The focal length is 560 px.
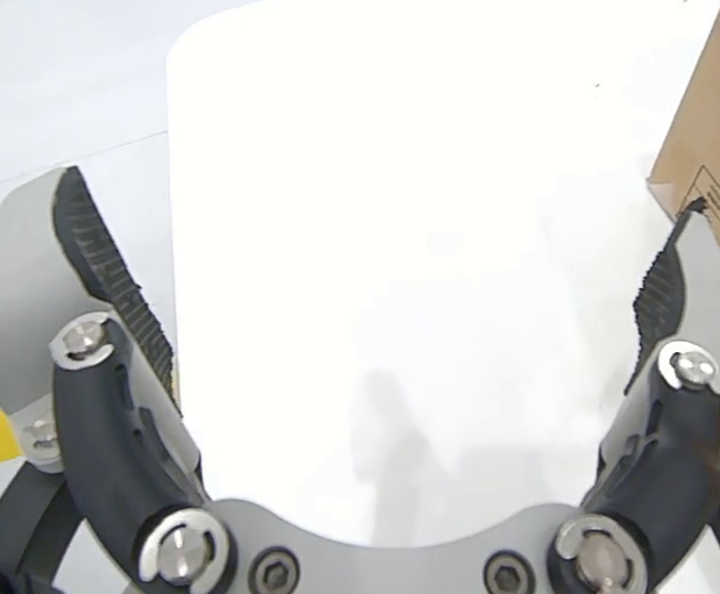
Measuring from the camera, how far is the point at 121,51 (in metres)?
1.523

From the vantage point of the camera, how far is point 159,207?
1.280 m

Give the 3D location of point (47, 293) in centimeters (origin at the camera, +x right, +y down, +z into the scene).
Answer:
(-4.9, -0.1, 8.9)

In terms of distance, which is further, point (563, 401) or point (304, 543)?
point (563, 401)

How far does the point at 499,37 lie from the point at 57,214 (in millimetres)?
354

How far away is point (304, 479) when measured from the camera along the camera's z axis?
27.8 centimetres

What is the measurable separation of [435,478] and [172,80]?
325 millimetres

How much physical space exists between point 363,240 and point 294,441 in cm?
11.3

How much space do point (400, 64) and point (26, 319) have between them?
33.7 centimetres

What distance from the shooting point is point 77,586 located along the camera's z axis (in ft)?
3.206

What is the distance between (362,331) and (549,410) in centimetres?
10.0

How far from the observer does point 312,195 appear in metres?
0.340

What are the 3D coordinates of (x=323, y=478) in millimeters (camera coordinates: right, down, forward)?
(-16, 83, 277)

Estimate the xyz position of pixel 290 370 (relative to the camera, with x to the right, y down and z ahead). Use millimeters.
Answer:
(-36, 37, 300)

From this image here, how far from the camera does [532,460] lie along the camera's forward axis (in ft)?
0.872

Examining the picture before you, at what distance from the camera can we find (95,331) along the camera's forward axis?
8.7 cm

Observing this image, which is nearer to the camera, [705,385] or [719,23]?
[705,385]

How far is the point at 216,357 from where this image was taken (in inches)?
12.12

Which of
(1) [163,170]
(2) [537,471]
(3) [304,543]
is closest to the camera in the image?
(3) [304,543]

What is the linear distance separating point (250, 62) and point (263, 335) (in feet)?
0.700

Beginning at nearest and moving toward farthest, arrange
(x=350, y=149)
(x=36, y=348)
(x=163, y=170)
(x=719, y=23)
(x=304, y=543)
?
(x=304, y=543) < (x=36, y=348) < (x=719, y=23) < (x=350, y=149) < (x=163, y=170)

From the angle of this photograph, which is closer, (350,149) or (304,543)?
(304,543)

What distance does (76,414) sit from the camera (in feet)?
0.259
